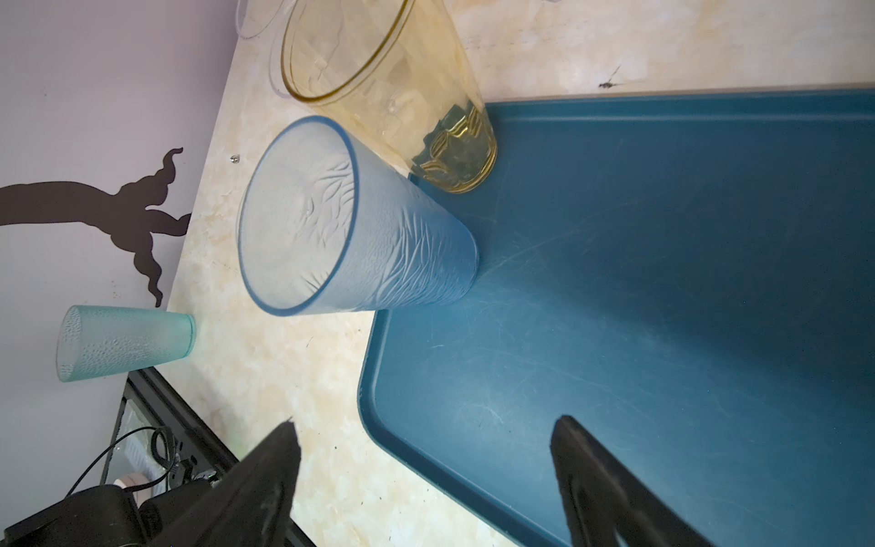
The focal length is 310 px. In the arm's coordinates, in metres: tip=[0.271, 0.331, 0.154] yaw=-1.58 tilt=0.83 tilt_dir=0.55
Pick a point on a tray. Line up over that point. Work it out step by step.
Tray: pixel (666, 310)
Where the gripper would land: (528, 383)
Error right in the picture ≈ 0.082 m
Error up in the picture ≈ 0.044 m
Picture right, in the arm's axes = (cos(yaw), sin(yaw)) = (cos(-1.58), sin(-1.58)) = (-0.009, -1.000)
Picture up, in the arm's axes = (-sin(yaw), cos(yaw)) = (1.000, -0.009)
Move = error right × picture right + error up × picture up = 0.082 × (-0.009, -1.000) + 0.044 × (1.000, -0.009) = (0.043, -0.082) m
Target = tip + move = (0.271, 0.331) + (0.043, -0.082) = (0.314, 0.249) m
Length of the move = √(0.043² + (-0.082)²) = 0.093 m
Lined up to begin with (within 0.02 m)? 0.093 ≥ 0.02, so no
